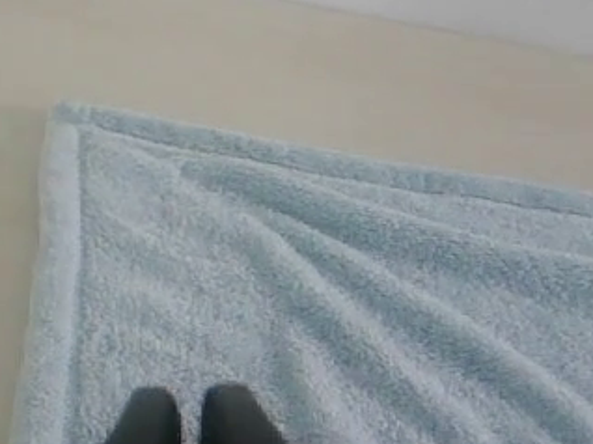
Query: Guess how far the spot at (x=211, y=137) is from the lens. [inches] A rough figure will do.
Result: ~19 in
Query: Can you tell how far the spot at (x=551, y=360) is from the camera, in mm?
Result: ~410 mm
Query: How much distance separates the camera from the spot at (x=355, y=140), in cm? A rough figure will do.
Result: ~53 cm
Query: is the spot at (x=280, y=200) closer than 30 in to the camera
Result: yes
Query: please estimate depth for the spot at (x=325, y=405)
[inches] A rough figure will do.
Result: ~14 in
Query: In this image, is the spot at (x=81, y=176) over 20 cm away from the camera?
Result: yes
